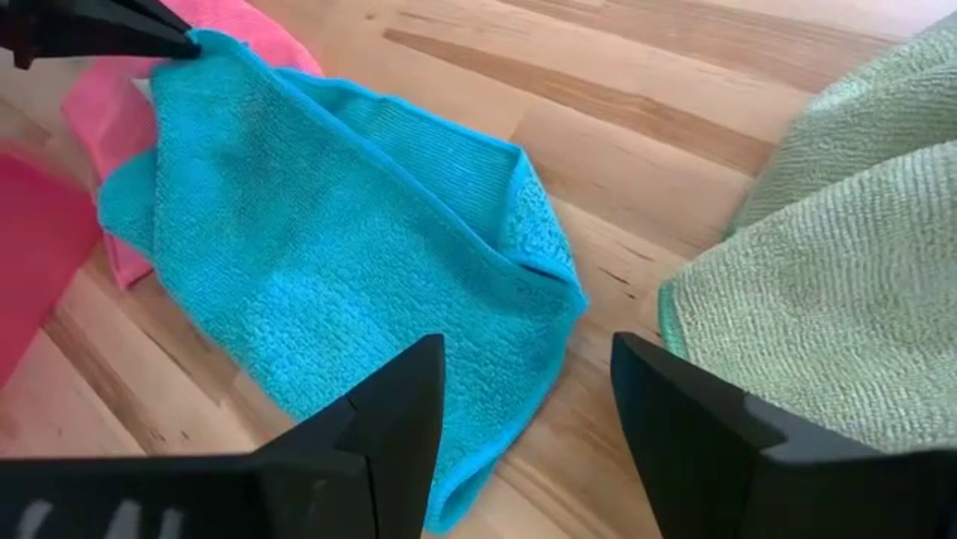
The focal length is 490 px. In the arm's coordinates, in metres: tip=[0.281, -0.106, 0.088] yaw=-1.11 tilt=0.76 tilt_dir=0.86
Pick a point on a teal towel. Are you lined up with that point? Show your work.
Teal towel: pixel (340, 225)
Going straight down, the gripper lands at: (597, 391)
Offset right in the image ~ -0.128 m
Offset up in the image ~ 0.088 m
Image right, in the arm's axes = (cos(yaw), sin(yaw)) = (cos(-1.11), sin(-1.11)) = (0.445, -0.896)
Image up, in the arm's axes = (-sin(yaw), cos(yaw)) = (0.896, 0.445)
Move = offset right * image right + offset up * image up = -0.128 * (0.445, -0.896) + 0.088 * (0.896, 0.445) = (0.022, 0.154) m
New position = tip + move = (0.281, -0.106) + (0.022, 0.154) = (0.303, 0.048) m
Length of the move = sqrt(0.022**2 + 0.154**2) = 0.156 m
Lined up (within 0.02 m)? 0.156 >= 0.02, so no
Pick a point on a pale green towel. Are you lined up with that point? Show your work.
Pale green towel: pixel (809, 309)
Going straight down, the gripper lands at: (597, 391)
Offset right in the image ~ 0.070 m
Offset up in the image ~ 0.020 m
Image right, in the arm's axes = (cos(yaw), sin(yaw)) = (cos(-1.11), sin(-1.11)) = (0.445, -0.896)
Image up, in the arm's axes = (-sin(yaw), cos(yaw)) = (0.896, 0.445)
Move = offset right * image right + offset up * image up = 0.070 * (0.445, -0.896) + 0.020 * (0.896, 0.445) = (0.049, -0.054) m
New position = tip + move = (0.281, -0.106) + (0.049, -0.054) = (0.330, -0.160) m
Length of the move = sqrt(0.049**2 + (-0.054)**2) = 0.073 m
Lined up (within 0.02 m)? 0.073 >= 0.02, so no
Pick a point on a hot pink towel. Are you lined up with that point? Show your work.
Hot pink towel: pixel (108, 111)
Going straight down, the gripper lands at: (597, 391)
Offset right in the image ~ -0.307 m
Offset up in the image ~ 0.187 m
Image right, in the arm's axes = (cos(yaw), sin(yaw)) = (cos(-1.11), sin(-1.11)) = (0.445, -0.896)
Image up, in the arm's axes = (-sin(yaw), cos(yaw)) = (0.896, 0.445)
Move = offset right * image right + offset up * image up = -0.307 * (0.445, -0.896) + 0.187 * (0.896, 0.445) = (0.031, 0.358) m
New position = tip + move = (0.281, -0.106) + (0.031, 0.358) = (0.312, 0.252) m
Length of the move = sqrt(0.031**2 + 0.358**2) = 0.359 m
Lined up (within 0.02 m)? 0.359 >= 0.02, so no
